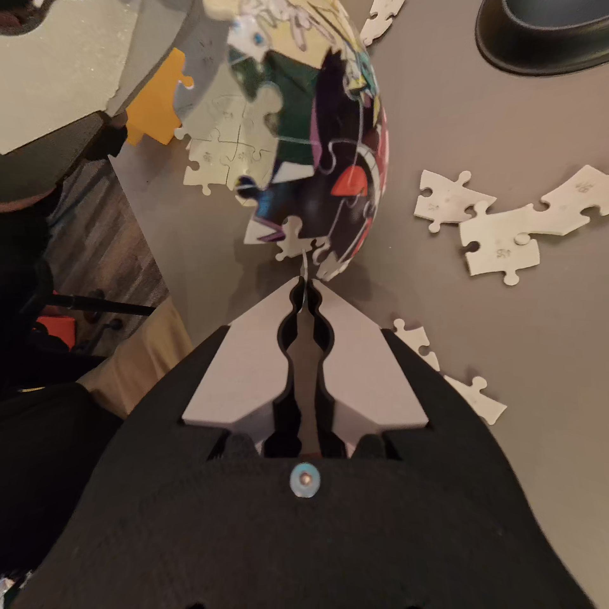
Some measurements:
real distance the spot at x=490, y=338 to the spot at x=483, y=284: 3 cm.
the spot at x=104, y=519/the spot at x=483, y=284 closer to camera: The spot at x=104, y=519.
far object the spot at x=490, y=338 vs the spot at x=77, y=171: The spot at x=77, y=171.
the spot at x=110, y=349 → the spot at x=77, y=171 length: 193 cm.
